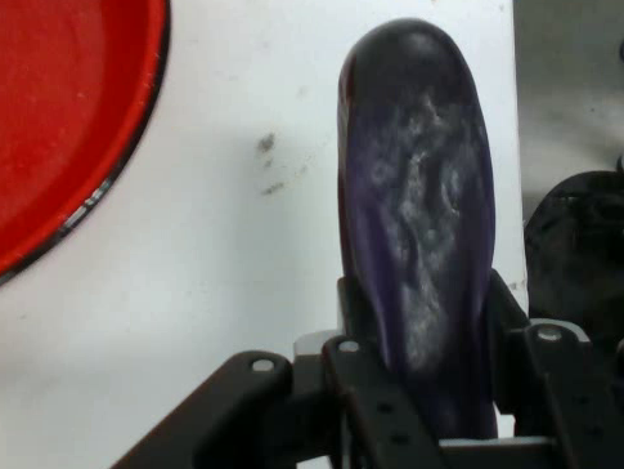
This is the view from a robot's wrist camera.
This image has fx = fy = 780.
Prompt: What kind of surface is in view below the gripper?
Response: A white tabletop with a few dark smudges

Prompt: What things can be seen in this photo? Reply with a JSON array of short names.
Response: ["purple eggplant", "black gripper", "red plate with a black rim", "white tabletop", "shiny black object at the right edge"]

Prompt: Which one is less deep in the scene, pixel 490,5 or the eggplant near 422,231?
Response: the eggplant near 422,231

Prompt: please estimate depth for pixel 158,324
Response: about 30.1 centimeters

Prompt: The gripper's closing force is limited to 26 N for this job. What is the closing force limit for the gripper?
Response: The closing force limit is 26 N.

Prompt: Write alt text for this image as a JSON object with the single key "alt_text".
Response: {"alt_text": "A black robotic gripper around a dark purple eggplant above a white table, with part of a red dish at the upper left."}

Prompt: Is pixel 175,170 in excess of 18 centimeters from the lens?
Response: yes

Prompt: Check whether the distance from the camera to pixel 53,191 exceeds 10 centimeters.
Response: yes

